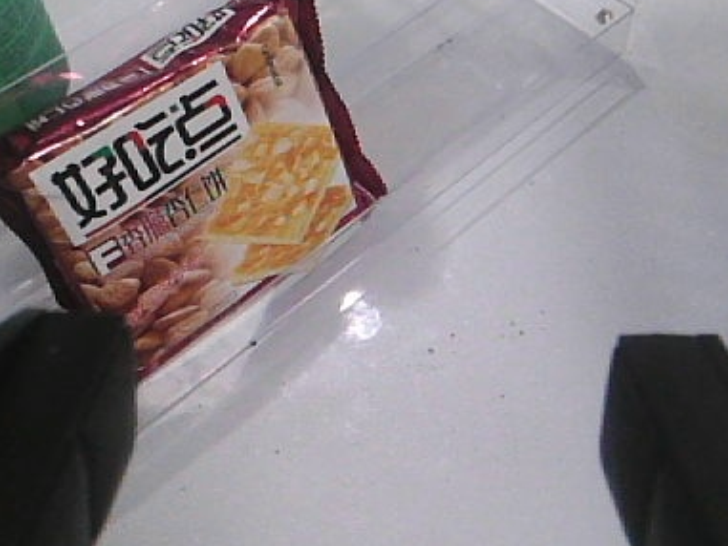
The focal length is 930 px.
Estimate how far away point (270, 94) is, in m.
0.370
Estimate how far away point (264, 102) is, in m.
0.368
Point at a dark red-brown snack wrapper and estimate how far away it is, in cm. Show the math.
Pixel: (188, 180)
Endpoints: (47, 274), (329, 84)
Apparent span = √((329 − 47)² + (274 − 84)²) = 340 px
True span ≈ 13.4 cm
Distance = focal length × true span / apparent span = 930 × 13.4 / 340 = 36.7 cm
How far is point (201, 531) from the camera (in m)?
0.368
